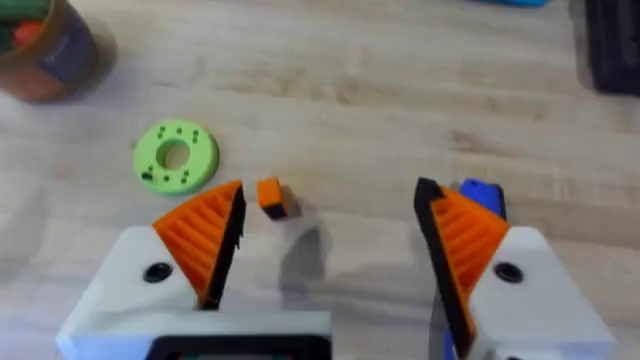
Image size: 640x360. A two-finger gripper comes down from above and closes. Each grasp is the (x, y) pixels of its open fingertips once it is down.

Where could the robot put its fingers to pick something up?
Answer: [[180, 157], [212, 126]]

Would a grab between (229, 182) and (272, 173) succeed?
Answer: No

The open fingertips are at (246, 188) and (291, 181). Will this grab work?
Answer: Yes

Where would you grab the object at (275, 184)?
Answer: [[249, 201], [292, 190]]

